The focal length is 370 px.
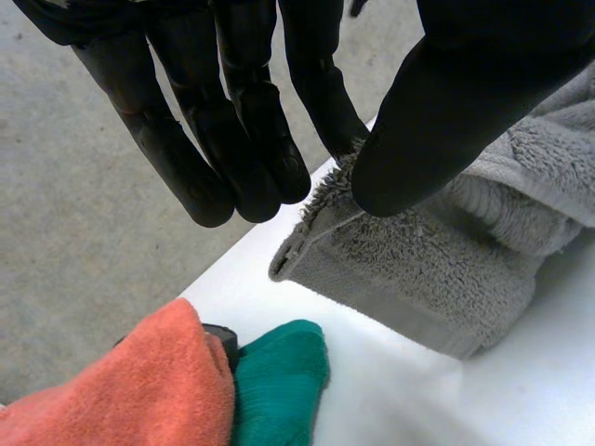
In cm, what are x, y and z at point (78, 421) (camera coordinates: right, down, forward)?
(-15.5, 13.8, 25.4)

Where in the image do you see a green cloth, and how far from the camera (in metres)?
(280, 376), 0.314 metres

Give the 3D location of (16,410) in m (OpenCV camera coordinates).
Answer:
(-0.256, 0.168, 0.329)

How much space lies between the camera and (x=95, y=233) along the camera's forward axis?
64.1cm

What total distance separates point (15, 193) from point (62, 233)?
0.092 metres

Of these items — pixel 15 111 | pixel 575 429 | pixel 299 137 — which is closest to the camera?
pixel 575 429

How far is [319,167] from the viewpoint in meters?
0.816

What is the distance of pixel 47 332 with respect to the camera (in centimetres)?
62.8

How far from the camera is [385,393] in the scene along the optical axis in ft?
0.907

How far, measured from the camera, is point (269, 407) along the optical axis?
0.953ft

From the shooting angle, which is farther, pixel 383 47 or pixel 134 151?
pixel 383 47

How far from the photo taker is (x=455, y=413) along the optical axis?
0.235 meters

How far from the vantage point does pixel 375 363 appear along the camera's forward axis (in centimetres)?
30.4

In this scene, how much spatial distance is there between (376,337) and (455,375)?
81 mm

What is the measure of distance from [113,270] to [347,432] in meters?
0.546

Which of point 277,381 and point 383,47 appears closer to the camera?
point 277,381

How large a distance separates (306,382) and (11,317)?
0.570 m

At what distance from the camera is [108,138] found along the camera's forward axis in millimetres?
630
